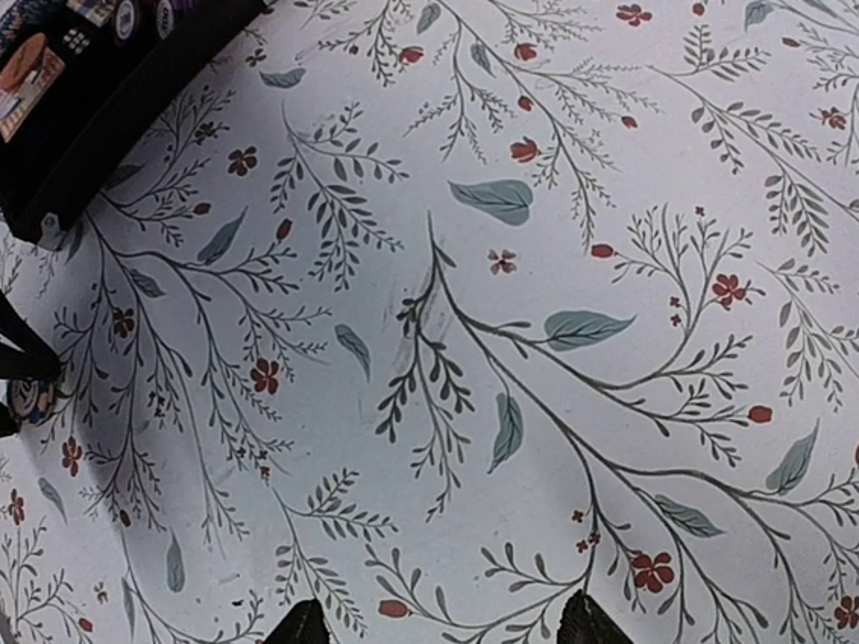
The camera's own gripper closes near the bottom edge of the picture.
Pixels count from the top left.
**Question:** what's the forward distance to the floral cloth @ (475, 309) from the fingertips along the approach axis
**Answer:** 116 millimetres.

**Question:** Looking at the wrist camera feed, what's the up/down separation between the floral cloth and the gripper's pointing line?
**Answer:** Up 23 millimetres.

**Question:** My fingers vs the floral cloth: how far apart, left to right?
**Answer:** Right 13 millimetres.

